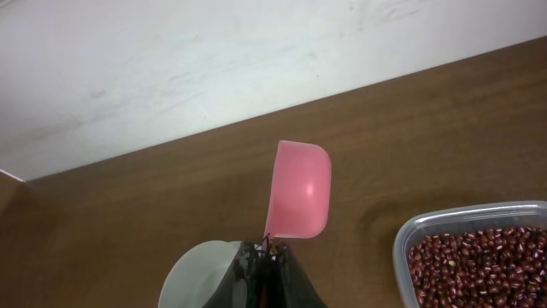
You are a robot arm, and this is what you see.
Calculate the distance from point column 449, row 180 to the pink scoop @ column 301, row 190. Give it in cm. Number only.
34.8
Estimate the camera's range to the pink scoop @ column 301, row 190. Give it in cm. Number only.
9.9
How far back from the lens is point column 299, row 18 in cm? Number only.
44.8
